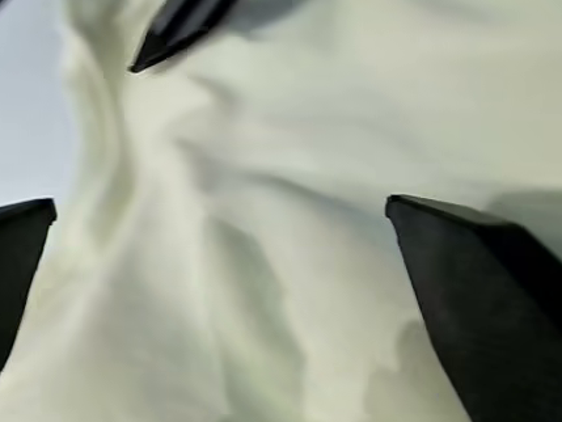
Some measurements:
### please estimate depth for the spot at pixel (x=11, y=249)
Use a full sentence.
Looking through the camera, the spot at pixel (x=11, y=249) is about 3 inches away.

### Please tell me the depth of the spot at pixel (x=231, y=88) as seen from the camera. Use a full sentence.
The distance from the camera to the spot at pixel (x=231, y=88) is 8 inches.

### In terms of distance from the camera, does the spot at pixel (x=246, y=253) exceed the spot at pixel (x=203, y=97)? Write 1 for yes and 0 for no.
0

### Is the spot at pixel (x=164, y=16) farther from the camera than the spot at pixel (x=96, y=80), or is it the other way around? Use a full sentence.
Out of the spot at pixel (x=164, y=16) and the spot at pixel (x=96, y=80), the one further from the camera is the spot at pixel (x=96, y=80).

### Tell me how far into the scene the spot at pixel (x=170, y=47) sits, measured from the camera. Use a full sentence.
The camera sees the spot at pixel (x=170, y=47) at a depth of 9 inches.

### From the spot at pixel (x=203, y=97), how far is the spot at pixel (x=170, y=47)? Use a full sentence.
distance from the spot at pixel (x=203, y=97) to the spot at pixel (x=170, y=47) is roughly 2 inches

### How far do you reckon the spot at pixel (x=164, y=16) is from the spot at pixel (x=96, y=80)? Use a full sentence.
The spot at pixel (x=164, y=16) and the spot at pixel (x=96, y=80) sit about 3 inches from each other.

